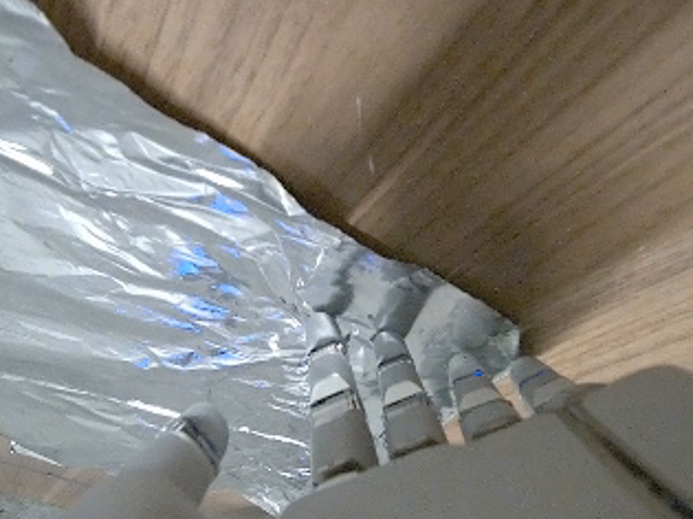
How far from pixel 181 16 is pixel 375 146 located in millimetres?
59

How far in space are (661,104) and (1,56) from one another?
0.534 feet

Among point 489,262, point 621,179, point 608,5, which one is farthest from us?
point 489,262

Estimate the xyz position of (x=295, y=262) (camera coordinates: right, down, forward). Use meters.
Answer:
(-0.017, 0.002, 0.163)

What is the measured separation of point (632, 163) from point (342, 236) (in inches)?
3.36

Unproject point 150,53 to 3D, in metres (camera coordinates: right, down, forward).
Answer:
(-0.052, -0.050, 0.139)

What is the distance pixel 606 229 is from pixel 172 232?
0.453 feet

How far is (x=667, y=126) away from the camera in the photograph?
12.8 cm

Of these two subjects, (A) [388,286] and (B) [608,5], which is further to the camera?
(A) [388,286]

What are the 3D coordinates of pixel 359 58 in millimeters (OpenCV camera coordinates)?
(4, -46, 130)

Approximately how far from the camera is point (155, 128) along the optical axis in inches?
5.57

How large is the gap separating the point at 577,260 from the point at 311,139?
9.7 centimetres

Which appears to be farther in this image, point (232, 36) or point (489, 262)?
point (489, 262)

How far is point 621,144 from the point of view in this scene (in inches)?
5.27

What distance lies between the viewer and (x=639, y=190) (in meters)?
0.143

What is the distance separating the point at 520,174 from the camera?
0.482 ft

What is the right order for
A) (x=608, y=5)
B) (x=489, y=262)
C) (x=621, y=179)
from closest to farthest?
(x=608, y=5)
(x=621, y=179)
(x=489, y=262)

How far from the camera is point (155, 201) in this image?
0.502 ft

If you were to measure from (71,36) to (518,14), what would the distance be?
0.112 m

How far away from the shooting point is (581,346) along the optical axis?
20.3 centimetres

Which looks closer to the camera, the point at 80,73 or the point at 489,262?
the point at 80,73

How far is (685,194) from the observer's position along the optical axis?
14.2 centimetres

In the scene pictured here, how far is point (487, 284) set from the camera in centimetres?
18.2
